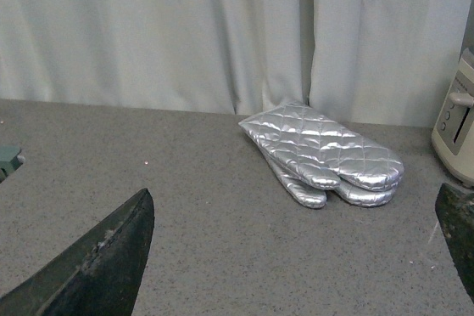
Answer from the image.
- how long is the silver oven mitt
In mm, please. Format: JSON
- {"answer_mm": 278}
